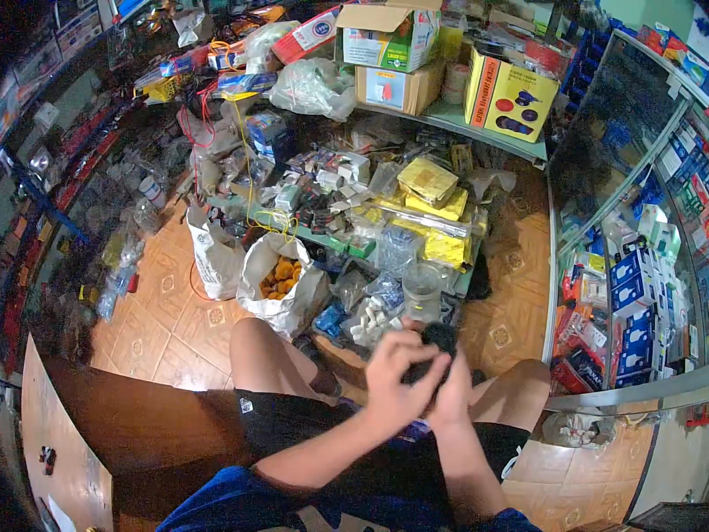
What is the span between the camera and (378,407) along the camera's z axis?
0.30 meters

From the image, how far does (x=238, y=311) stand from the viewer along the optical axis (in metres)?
1.11

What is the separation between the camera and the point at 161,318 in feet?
3.58

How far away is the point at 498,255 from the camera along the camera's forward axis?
1156 millimetres

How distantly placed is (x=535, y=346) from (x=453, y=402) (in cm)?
99.2

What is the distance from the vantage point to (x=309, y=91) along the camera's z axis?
532 millimetres

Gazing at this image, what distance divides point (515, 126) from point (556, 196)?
3.381ft

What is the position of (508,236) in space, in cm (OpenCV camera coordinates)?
(77.1, -15.3, 121.0)

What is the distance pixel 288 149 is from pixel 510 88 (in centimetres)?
97.3

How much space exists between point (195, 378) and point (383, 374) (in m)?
1.06

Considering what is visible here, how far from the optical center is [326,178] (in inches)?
43.38

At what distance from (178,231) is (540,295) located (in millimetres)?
1940

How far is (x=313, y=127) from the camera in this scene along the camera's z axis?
1124 millimetres

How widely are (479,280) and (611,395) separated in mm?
747

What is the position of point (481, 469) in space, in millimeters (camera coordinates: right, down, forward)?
(165, 275, 260)

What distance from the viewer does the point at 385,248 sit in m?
0.92

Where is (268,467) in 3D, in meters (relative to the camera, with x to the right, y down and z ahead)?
(-0.129, 0.282, 0.295)

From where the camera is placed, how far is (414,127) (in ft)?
3.53
